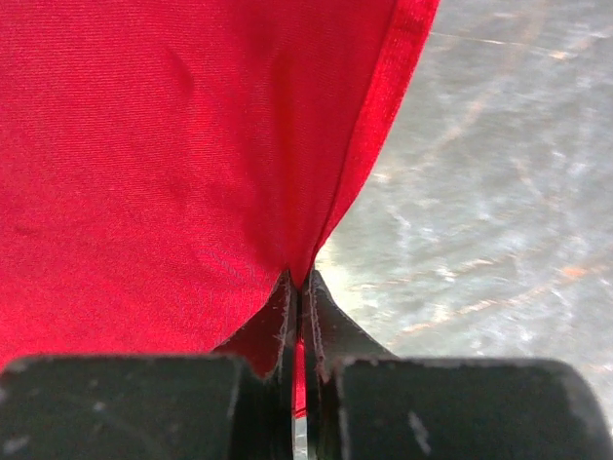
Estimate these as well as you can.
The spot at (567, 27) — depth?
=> 11.3 cm
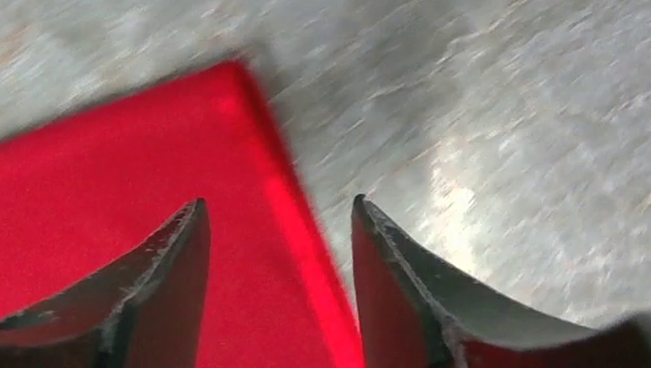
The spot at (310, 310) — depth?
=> 20.1 cm
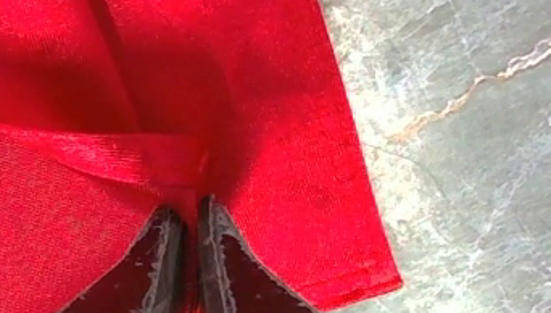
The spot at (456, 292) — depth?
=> 17.0 cm
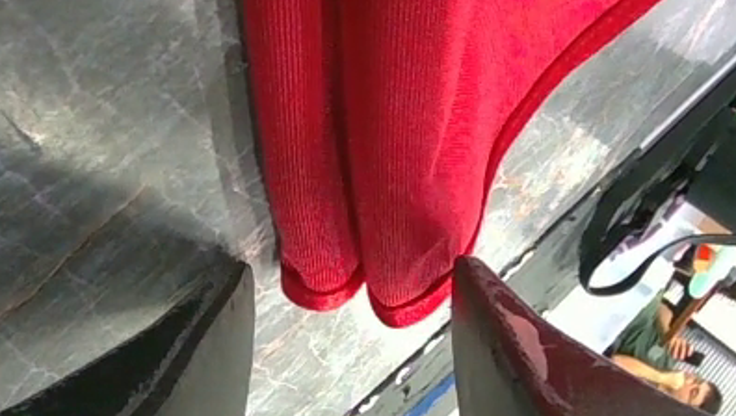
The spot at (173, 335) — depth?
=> 10.4 cm
